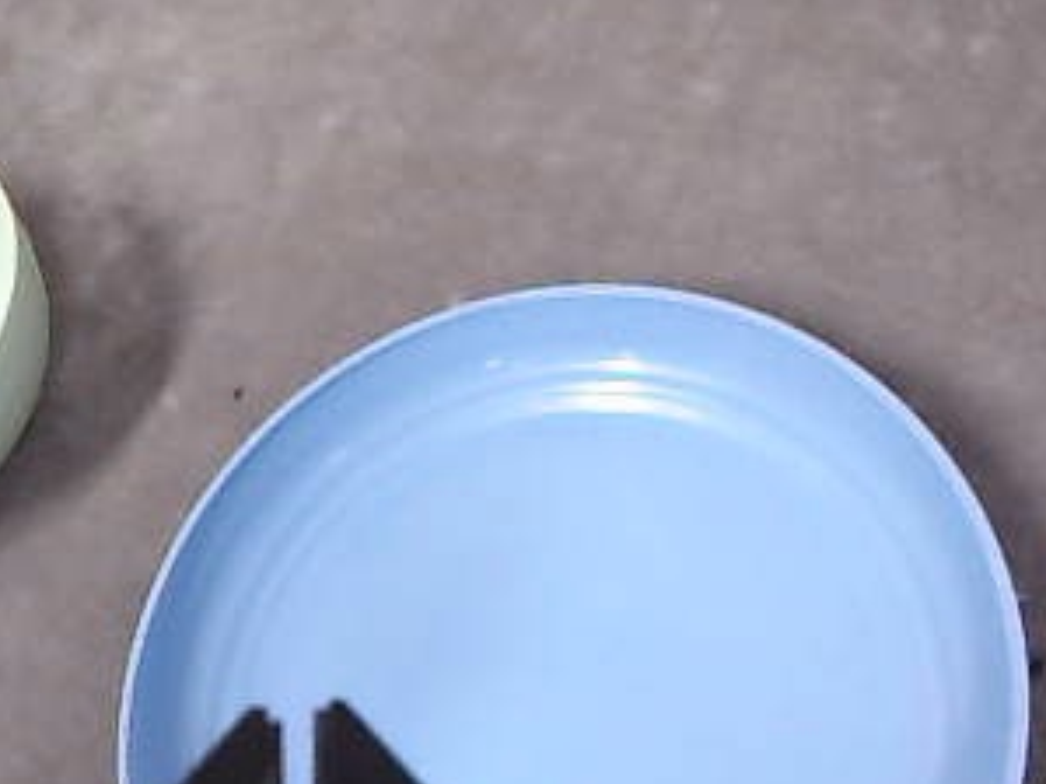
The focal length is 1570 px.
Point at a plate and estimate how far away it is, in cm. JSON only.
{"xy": [638, 568], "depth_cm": 36.8}
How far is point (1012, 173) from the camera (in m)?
0.38
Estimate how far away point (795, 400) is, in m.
0.36
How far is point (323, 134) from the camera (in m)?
0.48
